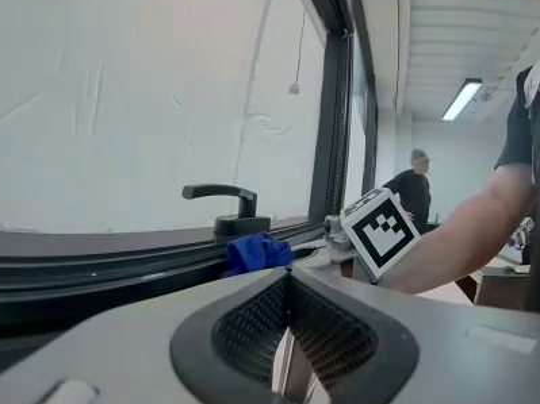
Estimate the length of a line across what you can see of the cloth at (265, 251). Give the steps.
True size ≈ 7.4 cm
Edge pixels: (226, 258), (290, 247)
Size in pixels = √((290 - 226)² + (258 - 247)²) = 65 px
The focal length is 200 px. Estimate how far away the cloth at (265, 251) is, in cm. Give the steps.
Depth = focal length · true size / size in pixels = 200 · 7.4 / 65 = 22.8 cm
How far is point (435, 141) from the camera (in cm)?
318.3
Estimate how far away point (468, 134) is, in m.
2.877
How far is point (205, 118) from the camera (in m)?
0.274
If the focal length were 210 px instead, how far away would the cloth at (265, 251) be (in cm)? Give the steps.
Depth = focal length · true size / size in pixels = 210 · 7.4 / 65 = 23.9 cm
